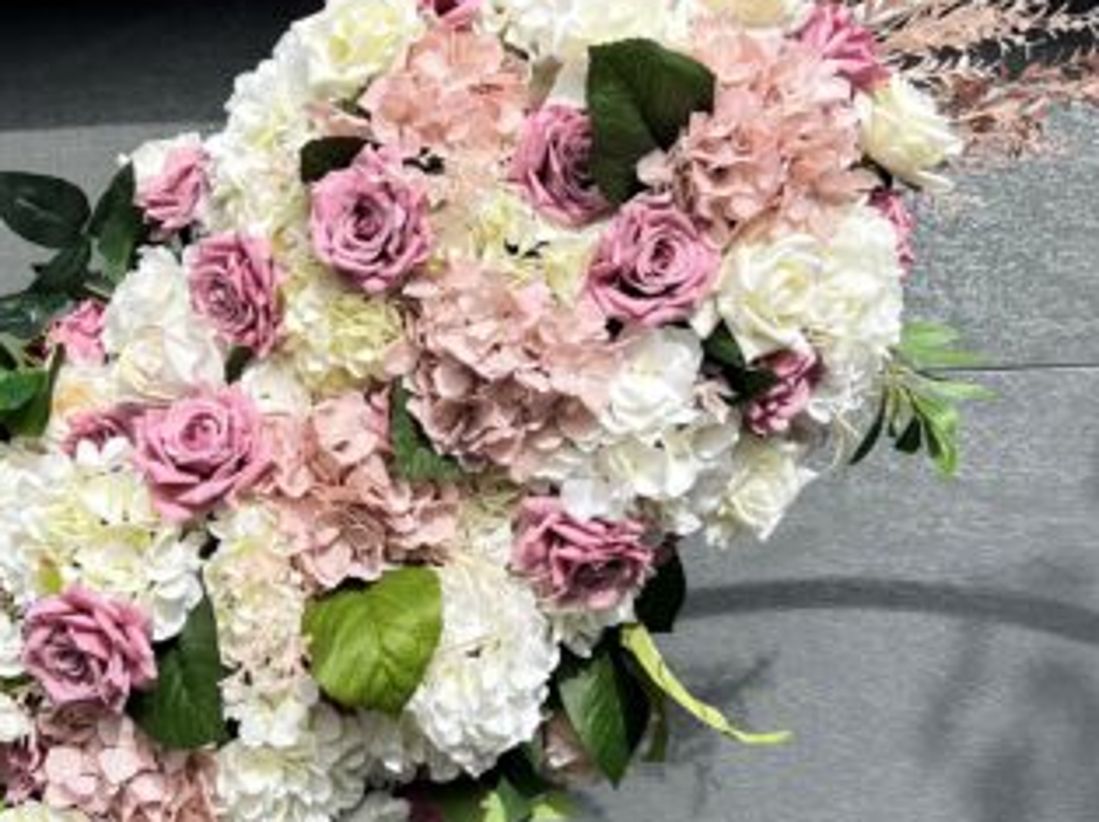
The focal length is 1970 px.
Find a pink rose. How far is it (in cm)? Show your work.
Position in the image: (372, 222)
Edges: (355, 159), (386, 288)
Size in the image = √((386 − 355)² + (288 − 159)²) = 133 px
Real size ≈ 8.8 cm
Distance = focal length × real size / size in the image = 1970 × 8.8 / 133 = 130.3 cm
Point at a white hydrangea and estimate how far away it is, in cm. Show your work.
Position in the image: (484, 662)
Edges: (467, 774), (502, 526)
Size in the image = √((502 − 467)² + (774 − 526)²) = 250 px
Real size ≈ 16.7 cm
Distance = focal length × real size / size in the image = 1970 × 16.7 / 250 = 131.6 cm
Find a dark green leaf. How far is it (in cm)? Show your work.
Position in the image: (638, 106)
Edges: (600, 187), (666, 50)
Size in the image = √((666 − 600)² + (187 − 50)²) = 152 px
Real size ≈ 9.9 cm
Distance = focal length × real size / size in the image = 1970 × 9.9 / 152 = 128.3 cm
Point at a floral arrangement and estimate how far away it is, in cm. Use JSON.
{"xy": [393, 435], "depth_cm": 132.0}
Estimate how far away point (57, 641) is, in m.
1.312
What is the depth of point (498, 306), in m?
1.290
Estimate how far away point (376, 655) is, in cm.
129.0
